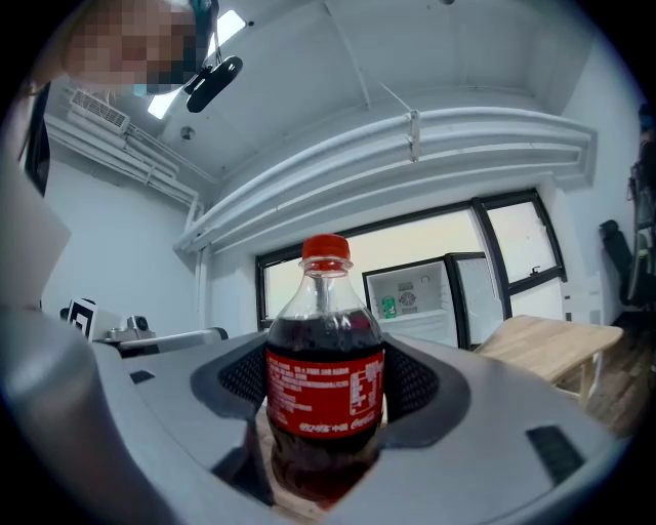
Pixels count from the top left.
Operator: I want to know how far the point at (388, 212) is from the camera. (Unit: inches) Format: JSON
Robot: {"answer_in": 51.5}
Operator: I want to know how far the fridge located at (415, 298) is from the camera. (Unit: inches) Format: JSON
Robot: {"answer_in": 31.8}
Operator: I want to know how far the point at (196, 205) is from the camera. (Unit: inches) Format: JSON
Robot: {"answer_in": 69.5}
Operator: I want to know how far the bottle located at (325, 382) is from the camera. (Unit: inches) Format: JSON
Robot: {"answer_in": 2.1}
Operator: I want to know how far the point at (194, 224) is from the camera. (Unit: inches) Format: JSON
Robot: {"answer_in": 55.7}
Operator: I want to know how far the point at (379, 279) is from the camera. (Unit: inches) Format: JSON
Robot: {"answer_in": 31.2}
